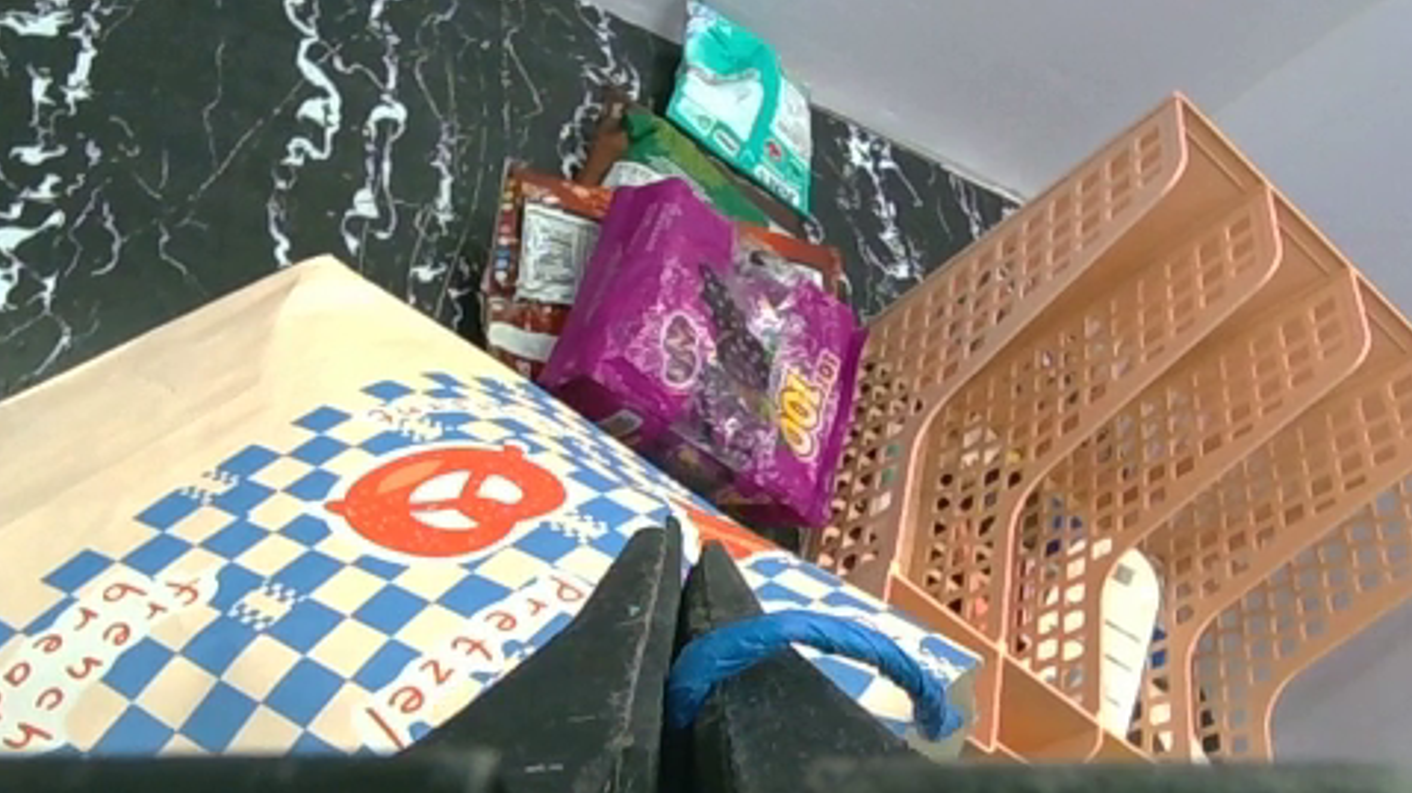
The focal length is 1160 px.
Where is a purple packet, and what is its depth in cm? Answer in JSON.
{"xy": [706, 352], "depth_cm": 59.6}
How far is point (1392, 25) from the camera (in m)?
0.947
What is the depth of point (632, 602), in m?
0.113
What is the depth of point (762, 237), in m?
0.699
